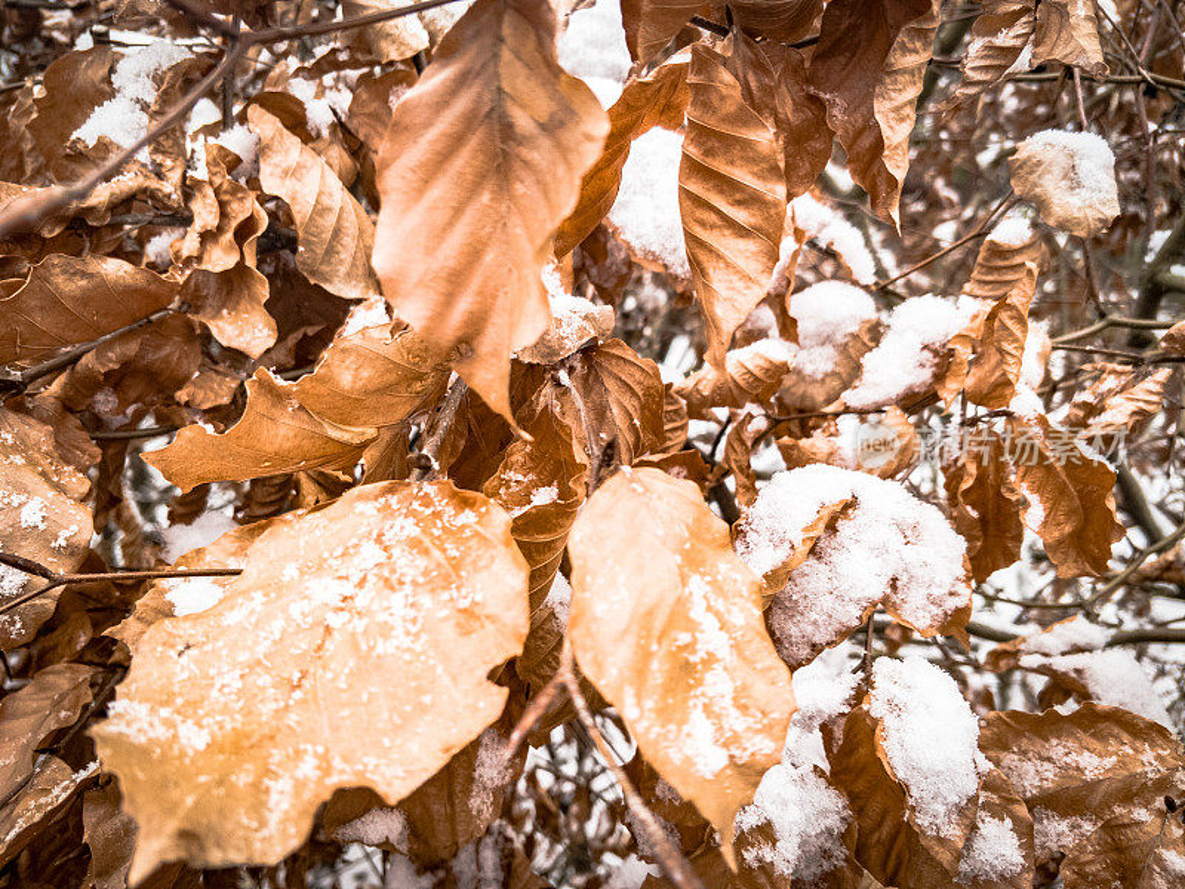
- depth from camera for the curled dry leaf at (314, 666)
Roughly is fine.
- Around 138 millimeters.
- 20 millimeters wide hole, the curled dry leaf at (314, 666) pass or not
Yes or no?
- No.
